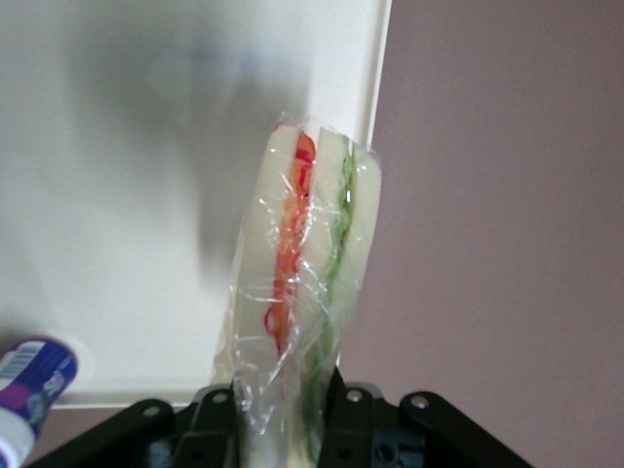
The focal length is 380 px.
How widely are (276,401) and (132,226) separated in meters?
0.195

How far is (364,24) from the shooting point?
9.03 inches

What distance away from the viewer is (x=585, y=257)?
318mm

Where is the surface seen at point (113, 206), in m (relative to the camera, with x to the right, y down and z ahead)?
(-0.137, -0.019, 0.253)

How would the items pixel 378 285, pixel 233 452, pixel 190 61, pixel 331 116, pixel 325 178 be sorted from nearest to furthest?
pixel 233 452 → pixel 325 178 → pixel 190 61 → pixel 331 116 → pixel 378 285

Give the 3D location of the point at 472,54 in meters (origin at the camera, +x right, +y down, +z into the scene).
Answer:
(0.102, -0.119, 0.245)

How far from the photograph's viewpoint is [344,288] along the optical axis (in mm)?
133

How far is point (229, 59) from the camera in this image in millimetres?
228

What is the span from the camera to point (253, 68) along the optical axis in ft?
0.759

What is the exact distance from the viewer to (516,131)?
10.55 inches

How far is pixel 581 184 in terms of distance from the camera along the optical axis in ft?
0.954

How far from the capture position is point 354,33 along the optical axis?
0.231 metres

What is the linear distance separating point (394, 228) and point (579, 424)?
1.078ft

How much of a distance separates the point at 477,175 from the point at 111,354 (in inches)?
12.44

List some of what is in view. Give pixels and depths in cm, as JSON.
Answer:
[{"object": "sandwich", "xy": [303, 284], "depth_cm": 12.7}]

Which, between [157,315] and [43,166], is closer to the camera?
[43,166]

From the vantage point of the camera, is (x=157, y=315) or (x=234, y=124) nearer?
(x=234, y=124)

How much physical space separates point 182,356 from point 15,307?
125mm
